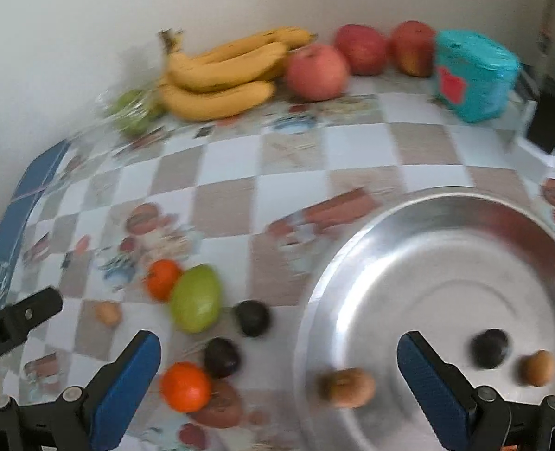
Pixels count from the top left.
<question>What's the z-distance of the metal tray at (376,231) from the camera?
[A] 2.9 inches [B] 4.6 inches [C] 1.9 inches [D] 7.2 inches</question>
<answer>D</answer>
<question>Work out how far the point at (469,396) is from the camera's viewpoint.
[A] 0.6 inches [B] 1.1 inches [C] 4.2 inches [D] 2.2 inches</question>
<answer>D</answer>
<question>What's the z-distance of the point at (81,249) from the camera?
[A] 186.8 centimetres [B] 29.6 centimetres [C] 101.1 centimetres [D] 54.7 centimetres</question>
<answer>B</answer>
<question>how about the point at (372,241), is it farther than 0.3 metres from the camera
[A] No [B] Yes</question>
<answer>A</answer>
